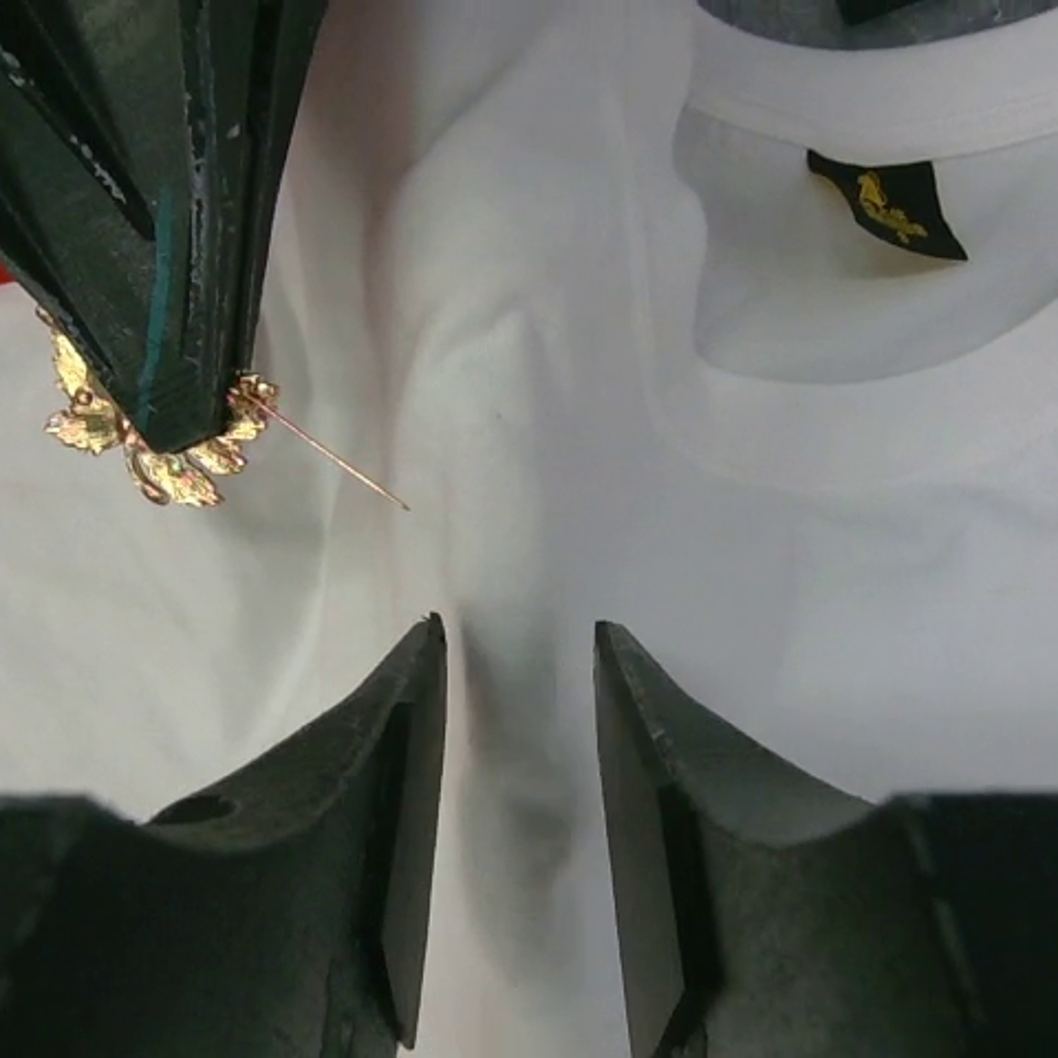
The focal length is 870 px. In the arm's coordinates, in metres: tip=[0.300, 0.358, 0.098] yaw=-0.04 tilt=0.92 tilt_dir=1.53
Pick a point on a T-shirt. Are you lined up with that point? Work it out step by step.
T-shirt: pixel (904, 501)
Where the gripper would land, going straight down: (521, 647)
Offset right in the picture ≈ 0.099 m
Offset up in the picture ≈ 0.032 m
Picture right, in the arm's axes = (cos(yaw), sin(yaw)) = (cos(-0.04), sin(-0.04)) = (0.999, -0.040)
Picture up, in the arm's axes = (-sin(yaw), cos(yaw)) = (0.040, 0.999)
Move = offset right × picture right + offset up × picture up = 0.099 × (0.999, -0.040) + 0.032 × (0.040, 0.999) = (0.100, 0.028) m
New position = tip + move = (0.300, 0.358) + (0.100, 0.028) = (0.400, 0.386) m
Length of the move = √(0.100² + 0.028²) = 0.104 m
Lined up (within 0.02 m)? 0.104 ≥ 0.02, so no
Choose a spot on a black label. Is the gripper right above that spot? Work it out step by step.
Black label: pixel (895, 208)
Where the gripper would land, going straight down: (521, 647)
Offset right in the picture ≈ 0.098 m
Offset up in the picture ≈ 0.108 m
Picture right, in the arm's axes = (cos(yaw), sin(yaw)) = (cos(-0.04), sin(-0.04)) = (0.999, -0.040)
Picture up, in the arm's axes = (-sin(yaw), cos(yaw)) = (0.040, 0.999)
Move = offset right × picture right + offset up × picture up = 0.098 × (0.999, -0.040) + 0.108 × (0.040, 0.999) = (0.102, 0.104) m
New position = tip + move = (0.300, 0.358) + (0.102, 0.104) = (0.402, 0.462) m
Length of the move = √(0.102² + 0.104²) = 0.146 m
Lined up (within 0.02 m)? 0.146 ≥ 0.02, so no
